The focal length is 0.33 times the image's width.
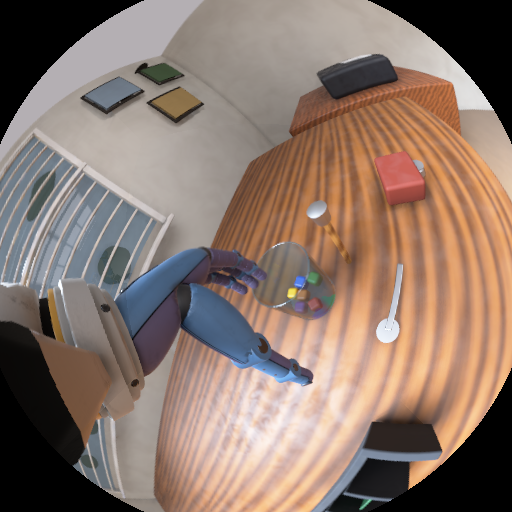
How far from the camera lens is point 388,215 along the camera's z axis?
254mm

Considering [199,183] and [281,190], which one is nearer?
[281,190]

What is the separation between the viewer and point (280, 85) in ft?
4.24

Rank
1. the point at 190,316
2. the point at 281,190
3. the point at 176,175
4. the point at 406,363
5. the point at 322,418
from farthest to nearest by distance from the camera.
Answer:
the point at 176,175
the point at 281,190
the point at 322,418
the point at 406,363
the point at 190,316

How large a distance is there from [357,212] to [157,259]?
1160 millimetres

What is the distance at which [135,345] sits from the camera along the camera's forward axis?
1.86 inches

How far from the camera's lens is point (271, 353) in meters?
0.10

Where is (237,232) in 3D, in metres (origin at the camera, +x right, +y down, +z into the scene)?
(-0.070, -0.089, 0.630)

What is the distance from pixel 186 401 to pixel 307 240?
0.63 metres

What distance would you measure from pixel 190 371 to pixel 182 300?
0.54 metres

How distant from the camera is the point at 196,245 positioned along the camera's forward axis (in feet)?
4.14

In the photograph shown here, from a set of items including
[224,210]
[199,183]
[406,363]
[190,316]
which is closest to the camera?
[190,316]

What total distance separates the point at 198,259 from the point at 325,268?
27.0 centimetres

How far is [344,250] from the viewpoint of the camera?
9.75 inches

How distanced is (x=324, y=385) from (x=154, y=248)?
3.270 ft

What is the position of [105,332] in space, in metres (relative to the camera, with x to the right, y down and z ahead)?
(-0.050, 0.026, 0.036)

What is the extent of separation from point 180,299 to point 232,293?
41.2 centimetres

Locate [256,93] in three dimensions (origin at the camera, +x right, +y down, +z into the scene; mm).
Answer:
(6, -2109, 1461)

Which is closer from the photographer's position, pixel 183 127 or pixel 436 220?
pixel 436 220

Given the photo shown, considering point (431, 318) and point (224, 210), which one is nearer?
point (431, 318)

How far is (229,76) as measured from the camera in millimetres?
1250

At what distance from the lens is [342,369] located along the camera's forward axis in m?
0.20

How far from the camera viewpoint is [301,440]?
0.512ft
